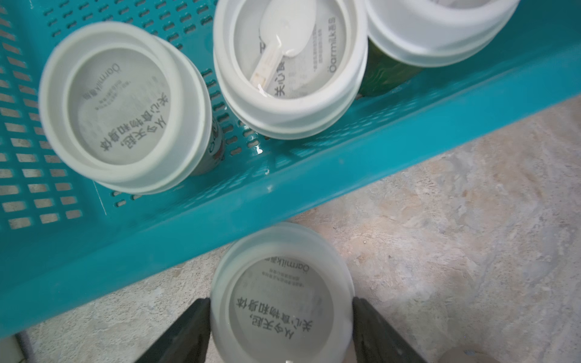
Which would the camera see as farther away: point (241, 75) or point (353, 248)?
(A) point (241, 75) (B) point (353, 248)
B
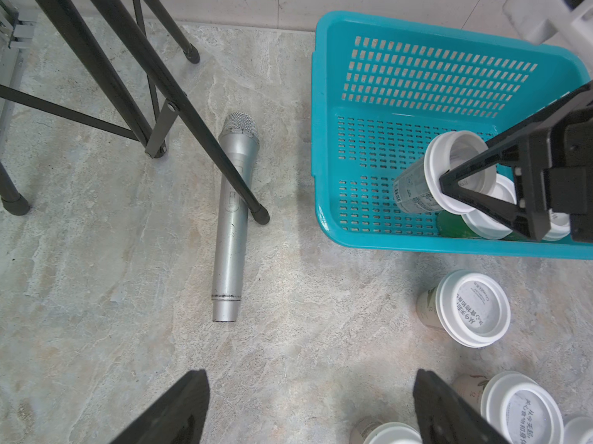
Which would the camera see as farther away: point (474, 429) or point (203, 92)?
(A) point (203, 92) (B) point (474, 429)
A
